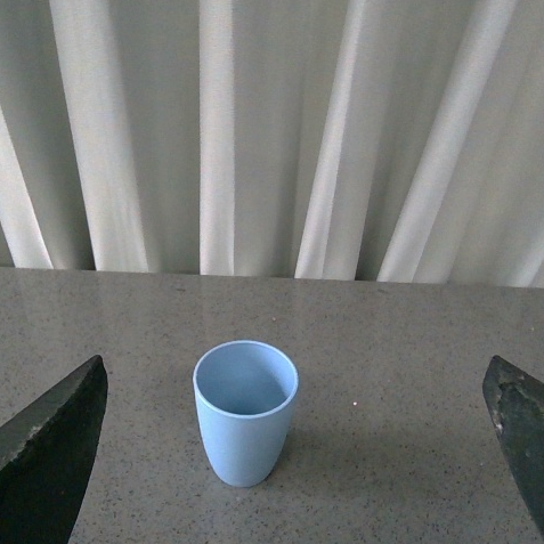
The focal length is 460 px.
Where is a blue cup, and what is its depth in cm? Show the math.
Pixel: (245, 379)
Edges: (224, 481), (254, 341)
Span in pixels = sqrt((254 - 224)^2 + (481 - 341)^2) = 143 px
True span: about 11.7 cm
Distance from the camera = focal length * true span / span in pixels = 460 * 11.7 / 143 = 37.6 cm
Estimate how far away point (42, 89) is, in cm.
54.5
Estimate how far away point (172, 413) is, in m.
0.446
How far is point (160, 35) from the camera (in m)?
0.508
